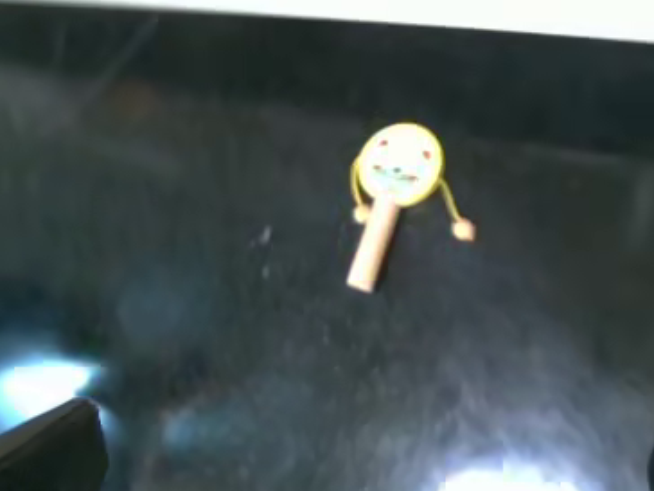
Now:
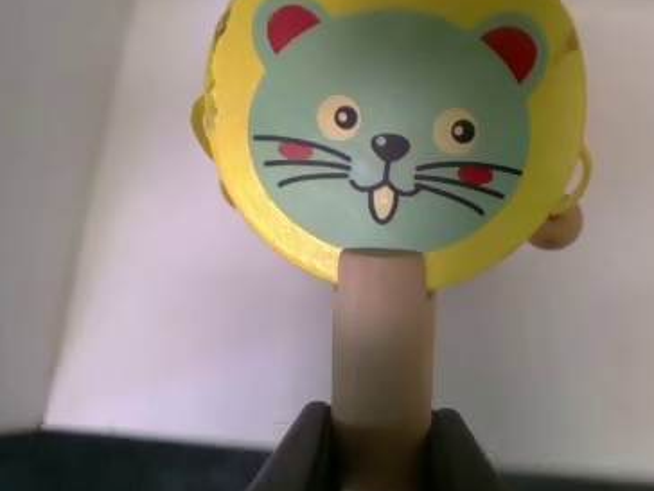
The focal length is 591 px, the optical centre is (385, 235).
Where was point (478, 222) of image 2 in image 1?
moved
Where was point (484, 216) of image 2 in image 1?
moved
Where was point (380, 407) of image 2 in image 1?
moved
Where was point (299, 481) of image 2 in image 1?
on the gripper
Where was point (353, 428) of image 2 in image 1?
on the gripper
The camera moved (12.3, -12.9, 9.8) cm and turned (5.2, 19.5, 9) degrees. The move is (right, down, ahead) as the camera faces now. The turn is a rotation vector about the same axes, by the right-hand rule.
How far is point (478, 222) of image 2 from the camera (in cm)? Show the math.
In image 1: it moved, so can't triangulate
Depth by eye ≈ 7.4 cm
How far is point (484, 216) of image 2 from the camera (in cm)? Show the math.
In image 1: it moved, so can't triangulate
Depth by eye ≈ 7.4 cm
